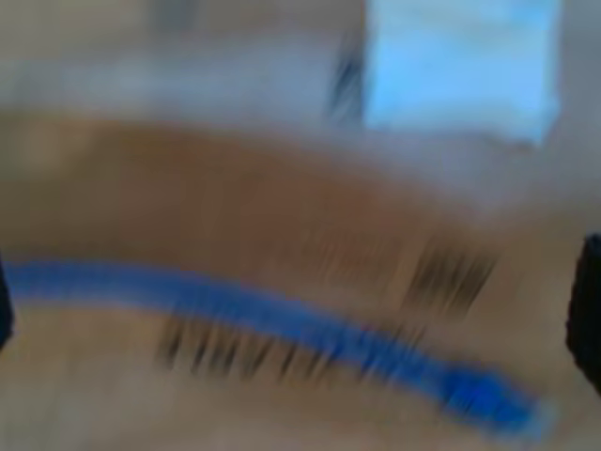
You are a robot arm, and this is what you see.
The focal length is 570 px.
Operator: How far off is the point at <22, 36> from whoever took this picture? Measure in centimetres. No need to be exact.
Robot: 29 centimetres.
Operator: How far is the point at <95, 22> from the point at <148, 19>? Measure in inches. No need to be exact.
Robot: 1 inch.
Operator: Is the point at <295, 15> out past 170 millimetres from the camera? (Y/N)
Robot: Y.
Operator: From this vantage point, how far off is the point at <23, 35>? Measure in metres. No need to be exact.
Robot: 0.29 metres.
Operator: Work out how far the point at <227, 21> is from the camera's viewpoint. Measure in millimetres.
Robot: 293 millimetres.
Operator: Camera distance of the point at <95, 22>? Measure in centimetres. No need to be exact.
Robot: 29 centimetres.
